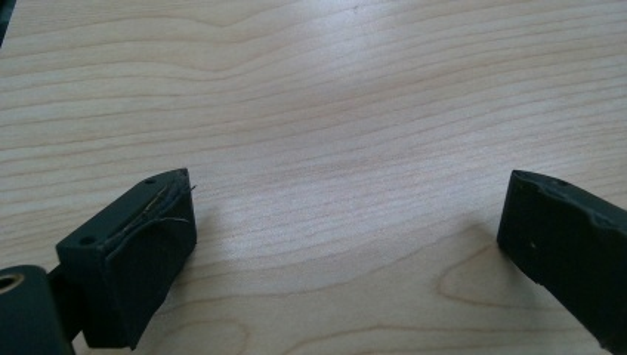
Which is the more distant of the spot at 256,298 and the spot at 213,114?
spot at 213,114

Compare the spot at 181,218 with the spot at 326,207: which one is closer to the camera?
spot at 181,218

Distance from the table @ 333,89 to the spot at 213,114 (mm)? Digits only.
45

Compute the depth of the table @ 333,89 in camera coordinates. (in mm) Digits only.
121

